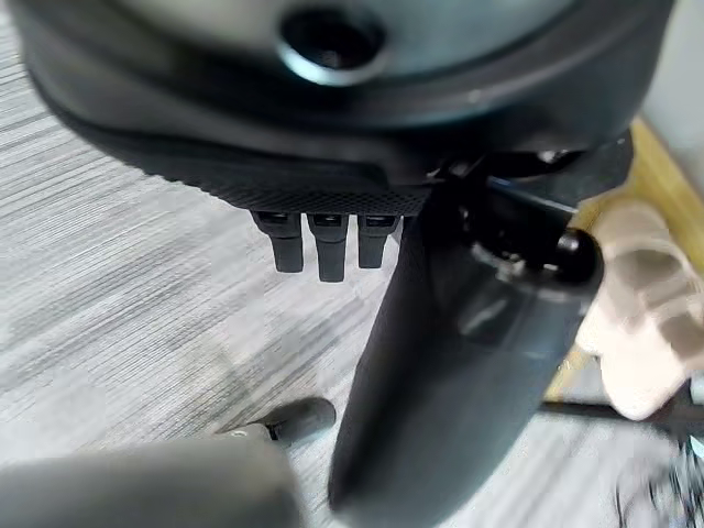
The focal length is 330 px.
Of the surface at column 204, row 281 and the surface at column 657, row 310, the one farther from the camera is the surface at column 204, row 281.
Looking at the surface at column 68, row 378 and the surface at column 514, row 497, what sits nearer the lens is the surface at column 68, row 378.
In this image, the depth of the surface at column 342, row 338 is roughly 60 cm.
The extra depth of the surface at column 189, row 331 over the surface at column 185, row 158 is 48 cm.
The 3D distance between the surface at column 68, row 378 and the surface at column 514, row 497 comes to 80 cm.
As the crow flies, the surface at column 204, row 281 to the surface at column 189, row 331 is 8 cm.
